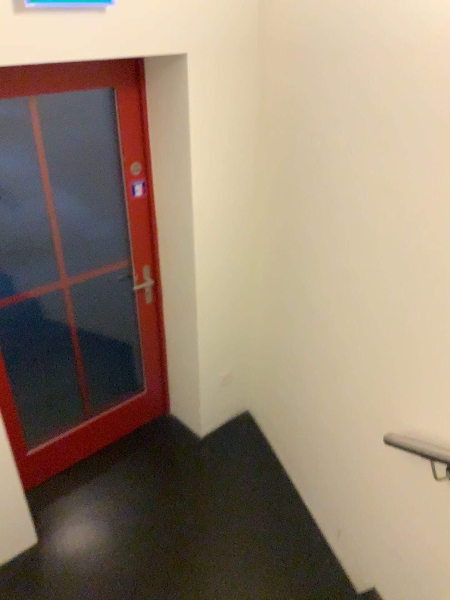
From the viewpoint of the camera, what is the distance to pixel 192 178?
2287 millimetres

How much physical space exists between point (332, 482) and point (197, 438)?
3.37 ft

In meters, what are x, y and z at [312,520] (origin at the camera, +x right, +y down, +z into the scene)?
(0.44, 1.14, 2.54)

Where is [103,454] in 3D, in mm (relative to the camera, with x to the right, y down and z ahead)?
(-708, 944, 2953)

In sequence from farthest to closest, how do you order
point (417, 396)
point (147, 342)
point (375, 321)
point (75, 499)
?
1. point (147, 342)
2. point (75, 499)
3. point (375, 321)
4. point (417, 396)

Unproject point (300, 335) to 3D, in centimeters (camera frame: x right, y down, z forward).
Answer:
(35, 19, 233)

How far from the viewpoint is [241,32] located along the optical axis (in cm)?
216

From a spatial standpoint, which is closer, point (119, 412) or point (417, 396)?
point (417, 396)

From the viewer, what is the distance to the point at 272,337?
2746mm

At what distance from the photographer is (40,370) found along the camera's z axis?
11.2ft

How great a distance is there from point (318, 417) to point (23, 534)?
4.93 feet

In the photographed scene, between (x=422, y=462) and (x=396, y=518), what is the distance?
324 mm

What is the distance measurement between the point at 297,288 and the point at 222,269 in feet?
1.78

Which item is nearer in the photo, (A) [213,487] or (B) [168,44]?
(B) [168,44]

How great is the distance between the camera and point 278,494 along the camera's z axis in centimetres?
270

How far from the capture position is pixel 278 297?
2535mm

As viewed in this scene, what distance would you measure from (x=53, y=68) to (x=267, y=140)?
0.96 meters

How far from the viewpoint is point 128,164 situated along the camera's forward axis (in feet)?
7.95

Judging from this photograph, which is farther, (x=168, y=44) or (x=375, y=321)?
(x=168, y=44)

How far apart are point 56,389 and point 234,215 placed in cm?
187

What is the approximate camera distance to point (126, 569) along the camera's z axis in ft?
7.59

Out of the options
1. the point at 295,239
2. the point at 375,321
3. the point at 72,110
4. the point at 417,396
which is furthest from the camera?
the point at 72,110

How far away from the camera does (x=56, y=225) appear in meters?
3.56
